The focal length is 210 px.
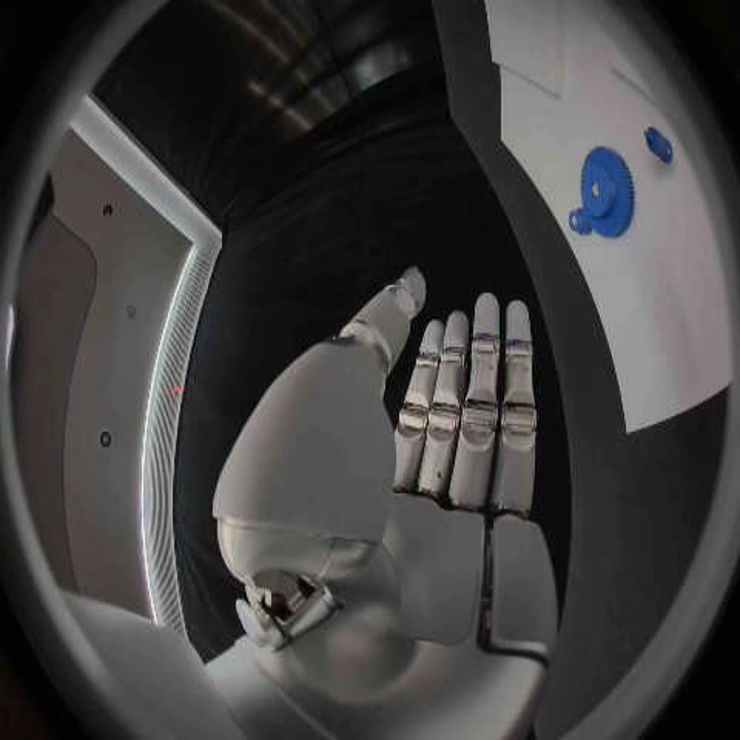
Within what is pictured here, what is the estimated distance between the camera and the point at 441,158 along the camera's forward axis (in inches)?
28.57

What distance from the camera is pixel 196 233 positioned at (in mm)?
1430

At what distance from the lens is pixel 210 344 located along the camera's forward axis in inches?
45.84

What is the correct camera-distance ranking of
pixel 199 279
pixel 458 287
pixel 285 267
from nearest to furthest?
pixel 458 287, pixel 285 267, pixel 199 279

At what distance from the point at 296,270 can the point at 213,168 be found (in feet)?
4.305

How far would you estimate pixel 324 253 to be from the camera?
861mm

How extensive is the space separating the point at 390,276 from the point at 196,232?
207.1cm

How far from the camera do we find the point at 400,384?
608mm

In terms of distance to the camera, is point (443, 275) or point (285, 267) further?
point (285, 267)

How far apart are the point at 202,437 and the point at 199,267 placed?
1.251 m

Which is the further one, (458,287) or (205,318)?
(205,318)

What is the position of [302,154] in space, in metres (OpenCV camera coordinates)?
(-0.459, -1.129, 1.054)

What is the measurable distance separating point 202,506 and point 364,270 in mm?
1352

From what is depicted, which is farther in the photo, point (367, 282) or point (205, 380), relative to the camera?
point (205, 380)

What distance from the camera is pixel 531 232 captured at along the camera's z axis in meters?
0.232

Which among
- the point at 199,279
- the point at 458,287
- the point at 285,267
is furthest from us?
the point at 199,279

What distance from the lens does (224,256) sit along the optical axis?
141.5 centimetres

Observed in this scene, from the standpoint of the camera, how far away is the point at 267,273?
40.35 inches

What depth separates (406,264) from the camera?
68.0 centimetres

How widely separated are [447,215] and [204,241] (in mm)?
2114

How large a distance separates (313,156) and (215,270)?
1135mm

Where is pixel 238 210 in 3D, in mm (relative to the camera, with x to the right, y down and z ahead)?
(-1195, -1141, 1434)

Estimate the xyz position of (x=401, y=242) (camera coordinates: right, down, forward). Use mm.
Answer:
(102, -374, 710)
